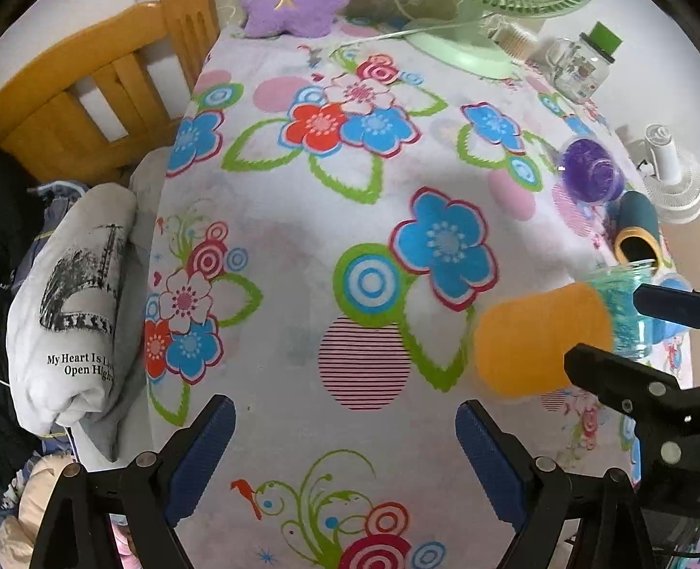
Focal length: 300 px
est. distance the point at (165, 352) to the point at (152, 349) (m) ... 0.011
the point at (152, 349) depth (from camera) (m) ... 0.165
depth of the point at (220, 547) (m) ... 0.126
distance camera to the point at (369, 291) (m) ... 0.193
